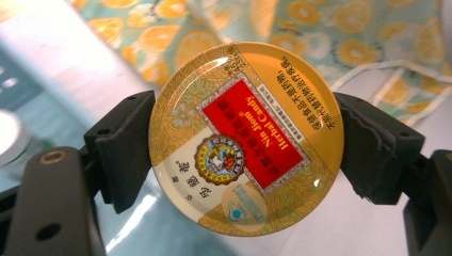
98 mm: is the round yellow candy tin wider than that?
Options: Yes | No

No

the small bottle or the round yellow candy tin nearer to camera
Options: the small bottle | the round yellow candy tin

the round yellow candy tin

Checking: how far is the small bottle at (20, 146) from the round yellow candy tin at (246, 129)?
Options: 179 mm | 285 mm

179 mm

